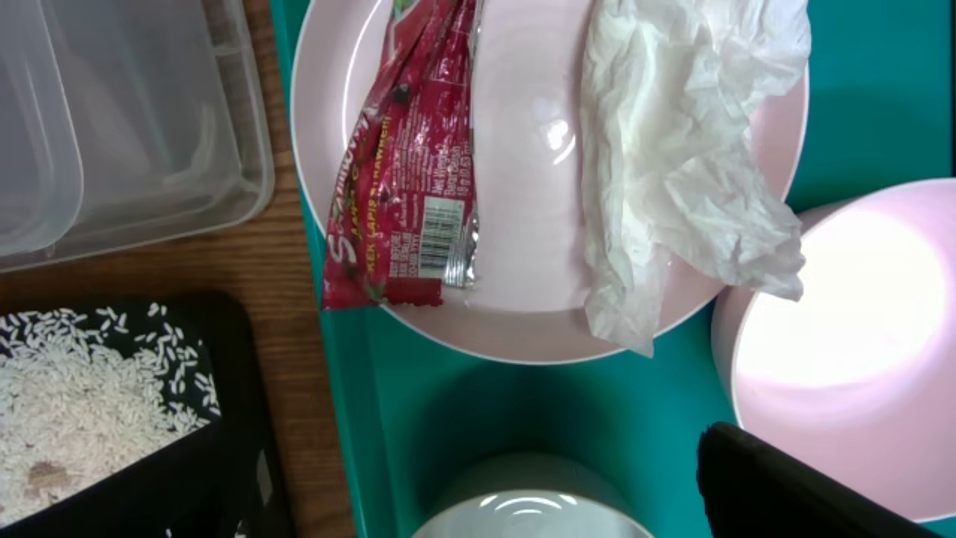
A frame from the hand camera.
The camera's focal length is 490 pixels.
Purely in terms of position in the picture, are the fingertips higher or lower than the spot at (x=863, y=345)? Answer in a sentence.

In the picture, the fingertips appear lower than the spot at (x=863, y=345).

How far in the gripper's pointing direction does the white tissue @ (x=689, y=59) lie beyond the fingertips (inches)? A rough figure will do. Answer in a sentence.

Along the gripper's pointing direction, the white tissue @ (x=689, y=59) lies ahead of the fingertips by 4in.

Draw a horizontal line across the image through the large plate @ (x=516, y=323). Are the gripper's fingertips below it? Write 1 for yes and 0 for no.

1.

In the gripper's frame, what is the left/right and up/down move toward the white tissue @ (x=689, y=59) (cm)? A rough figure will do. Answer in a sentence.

The in-plane displacement from the gripper axis to the white tissue @ (x=689, y=59) amounts to 7cm right and 6cm up.

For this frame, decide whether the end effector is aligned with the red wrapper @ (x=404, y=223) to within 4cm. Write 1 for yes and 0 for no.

1

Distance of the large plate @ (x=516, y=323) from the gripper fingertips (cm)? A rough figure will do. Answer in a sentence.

The gap between the jaw tips and the large plate @ (x=516, y=323) is about 11cm.

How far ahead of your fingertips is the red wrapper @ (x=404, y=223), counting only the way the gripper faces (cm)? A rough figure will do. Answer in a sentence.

The approach-axis offset between the TCP and the red wrapper @ (x=404, y=223) is 11cm.

